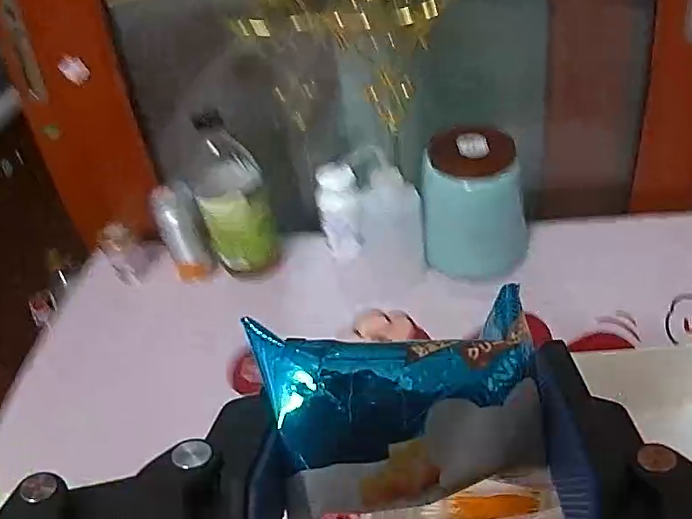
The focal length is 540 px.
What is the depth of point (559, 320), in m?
0.51
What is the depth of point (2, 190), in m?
1.17
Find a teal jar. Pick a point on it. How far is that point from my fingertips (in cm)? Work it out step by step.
Where the fingertips would meet: pixel (415, 358), depth: about 13.1 cm
Teal jar: pixel (471, 180), depth: about 49.8 cm
Ahead = object depth - fingertip depth = 49.8 - 13.1 = 36.7 cm
Right of the fingertips: about 5.1 cm
Down from the fingertips: about -7.0 cm
Straight-line distance = sqrt(ahead^2 + right^2 + down^2) = sqrt(36.7^2 + 5.1^2 + (-7.0)^2) = 37.7 cm
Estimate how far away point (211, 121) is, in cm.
49.3
